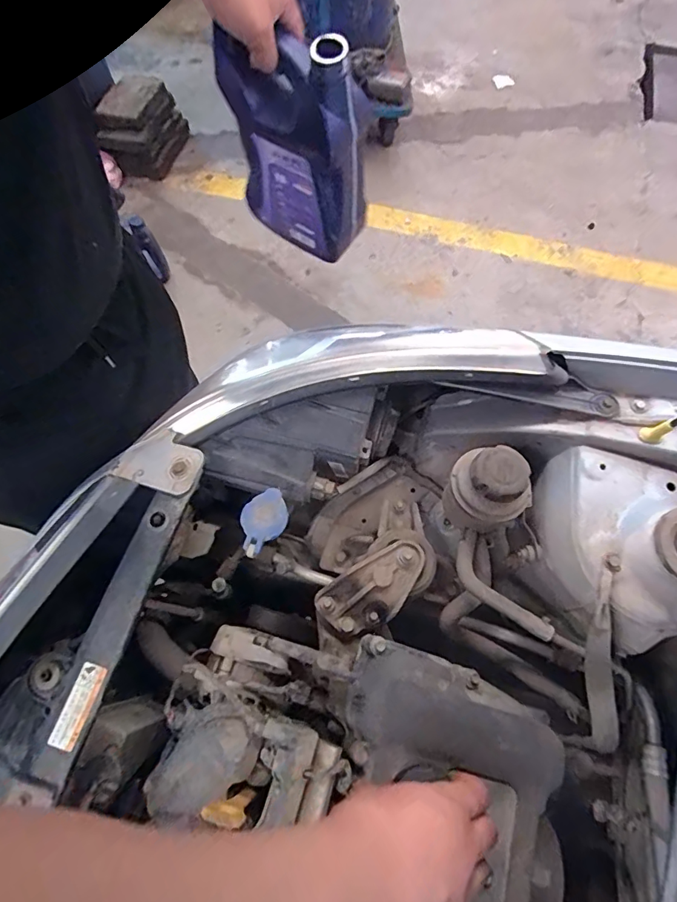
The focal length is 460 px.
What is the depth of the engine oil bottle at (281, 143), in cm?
65.9
